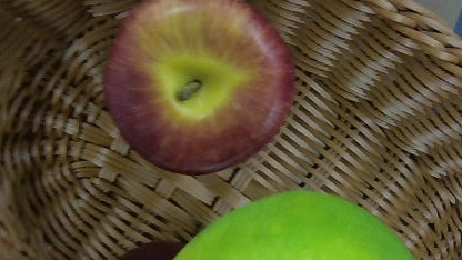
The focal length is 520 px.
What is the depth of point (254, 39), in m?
0.188
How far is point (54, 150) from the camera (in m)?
0.254
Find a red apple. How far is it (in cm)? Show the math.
Position in the image: (200, 83)
Endpoints: (137, 5), (255, 152)
Size in pixels = √((255 − 137)² + (152 − 5)²) = 189 px
True size ≈ 6.9 cm
Depth = focal length × true size ÷ size in pixels = 520 × 6.9 ÷ 189 = 19.0 cm
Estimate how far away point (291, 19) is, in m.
0.232
